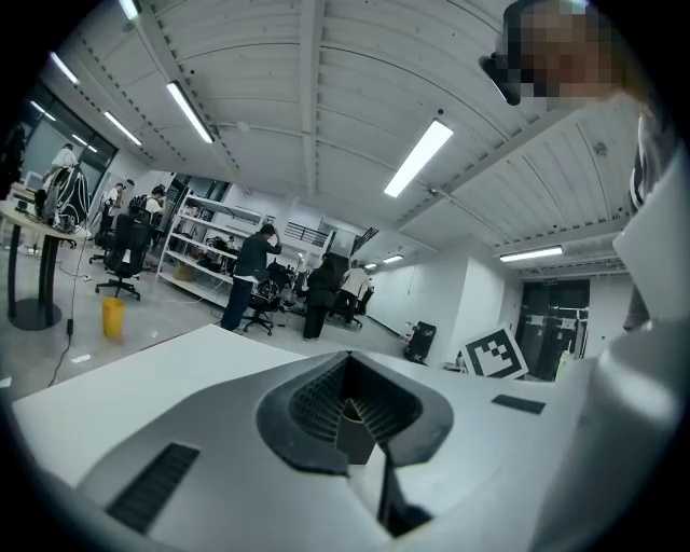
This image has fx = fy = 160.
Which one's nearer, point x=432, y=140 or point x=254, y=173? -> Point x=432, y=140
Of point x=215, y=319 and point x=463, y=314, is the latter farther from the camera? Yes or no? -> Yes
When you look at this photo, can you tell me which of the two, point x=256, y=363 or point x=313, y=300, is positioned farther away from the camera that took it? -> Point x=313, y=300
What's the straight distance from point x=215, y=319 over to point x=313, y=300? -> 1.52 m
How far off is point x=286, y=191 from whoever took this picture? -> 3.10 m
